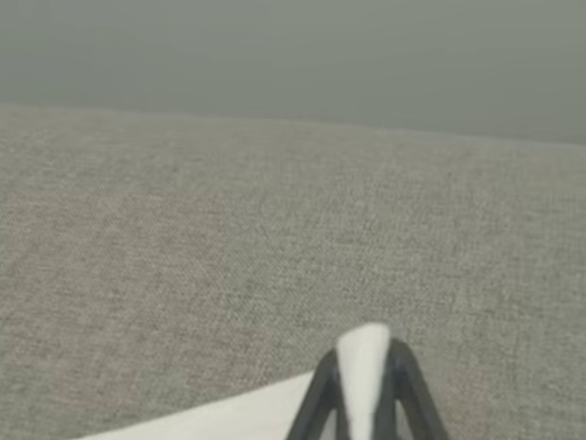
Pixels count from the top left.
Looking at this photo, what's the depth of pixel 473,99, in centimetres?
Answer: 46.3 cm
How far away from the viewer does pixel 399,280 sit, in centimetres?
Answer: 17.4 cm
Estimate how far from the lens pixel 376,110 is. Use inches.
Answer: 19.4 in
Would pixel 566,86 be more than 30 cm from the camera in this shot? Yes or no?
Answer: yes
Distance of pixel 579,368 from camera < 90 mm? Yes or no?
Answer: no
